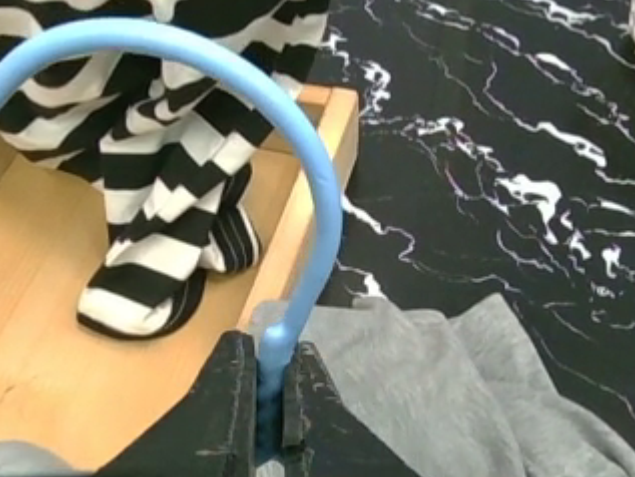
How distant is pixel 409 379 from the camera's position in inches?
13.52

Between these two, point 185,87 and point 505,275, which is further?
point 505,275

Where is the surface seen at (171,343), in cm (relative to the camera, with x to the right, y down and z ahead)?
(-7.9, 5.7, 41.8)

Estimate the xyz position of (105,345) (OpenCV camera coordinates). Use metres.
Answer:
(-0.116, 0.058, 0.420)

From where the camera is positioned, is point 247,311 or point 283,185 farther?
point 283,185

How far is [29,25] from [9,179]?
0.199 m

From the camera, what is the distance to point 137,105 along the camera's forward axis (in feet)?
1.204

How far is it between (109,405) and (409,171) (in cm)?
23.5

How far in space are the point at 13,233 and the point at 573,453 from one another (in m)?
0.341

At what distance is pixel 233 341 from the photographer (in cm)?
14.0

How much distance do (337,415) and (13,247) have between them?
16.11 inches

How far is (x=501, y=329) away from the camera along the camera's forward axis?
40.9cm

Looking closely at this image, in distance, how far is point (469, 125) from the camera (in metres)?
0.527

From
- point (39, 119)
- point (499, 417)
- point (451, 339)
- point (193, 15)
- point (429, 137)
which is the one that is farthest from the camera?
point (429, 137)

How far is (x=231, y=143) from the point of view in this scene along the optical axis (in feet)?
1.259

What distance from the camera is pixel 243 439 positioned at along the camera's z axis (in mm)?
106

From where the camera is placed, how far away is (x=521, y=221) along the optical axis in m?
0.472

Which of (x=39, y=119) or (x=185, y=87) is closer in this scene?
(x=185, y=87)

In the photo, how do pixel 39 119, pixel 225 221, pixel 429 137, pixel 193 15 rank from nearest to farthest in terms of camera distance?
pixel 193 15, pixel 39 119, pixel 225 221, pixel 429 137

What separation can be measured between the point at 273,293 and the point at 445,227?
0.451ft

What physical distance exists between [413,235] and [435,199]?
0.032 metres

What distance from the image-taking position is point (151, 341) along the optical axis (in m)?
0.419

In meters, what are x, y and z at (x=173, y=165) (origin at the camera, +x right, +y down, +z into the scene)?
(-0.072, -0.036, 0.389)
